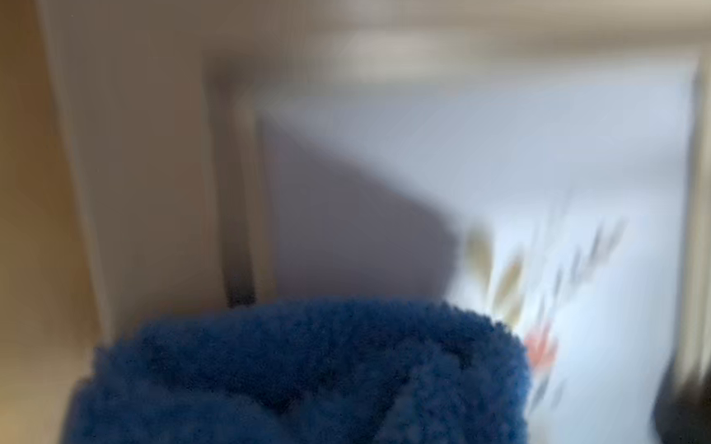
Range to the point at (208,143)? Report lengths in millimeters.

approximately 83 mm

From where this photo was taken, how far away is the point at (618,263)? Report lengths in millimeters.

approximately 119 mm

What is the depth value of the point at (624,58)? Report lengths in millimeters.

approximately 100 mm

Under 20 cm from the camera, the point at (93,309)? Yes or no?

yes

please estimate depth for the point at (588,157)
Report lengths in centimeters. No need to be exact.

approximately 11 cm

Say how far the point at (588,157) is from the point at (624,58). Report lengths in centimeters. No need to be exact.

approximately 2 cm

